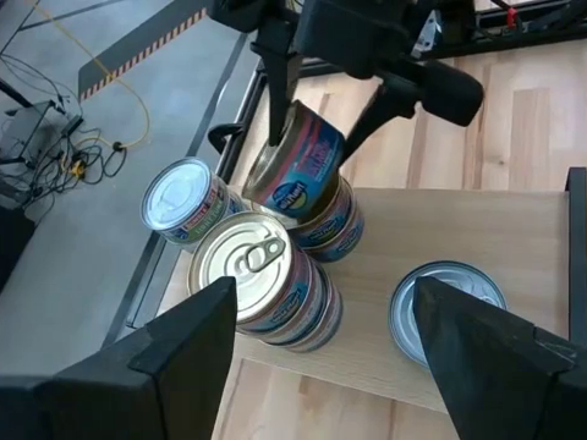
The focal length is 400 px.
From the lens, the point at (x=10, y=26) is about 4.3m away.
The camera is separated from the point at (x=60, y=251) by 2.2m.
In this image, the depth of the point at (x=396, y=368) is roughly 0.3m.
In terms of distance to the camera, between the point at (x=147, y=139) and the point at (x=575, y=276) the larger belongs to the point at (x=147, y=139).
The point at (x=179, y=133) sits 2.3m from the camera.
